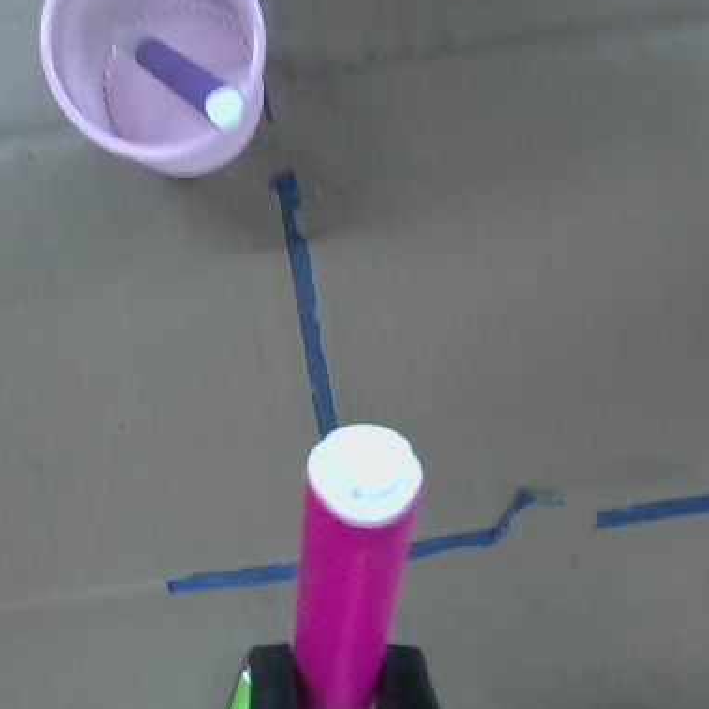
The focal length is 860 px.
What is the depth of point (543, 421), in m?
0.461
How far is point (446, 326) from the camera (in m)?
0.454
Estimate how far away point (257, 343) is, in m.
0.457
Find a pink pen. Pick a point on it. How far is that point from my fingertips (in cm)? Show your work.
Where the fingertips would meet: pixel (336, 708), depth ~ 16.0 cm
Pink pen: pixel (365, 472), depth ~ 11.3 cm
Ahead = object depth - fingertip depth = 11.3 - 16.0 = -4.7 cm
Right of the fingertips ~ 0.1 cm
Down from the fingertips ~ -4.8 cm
Distance = sqrt(ahead**2 + right**2 + down**2) = sqrt((-4.7)**2 + 0.1**2 + (-4.8)**2) = 6.7 cm
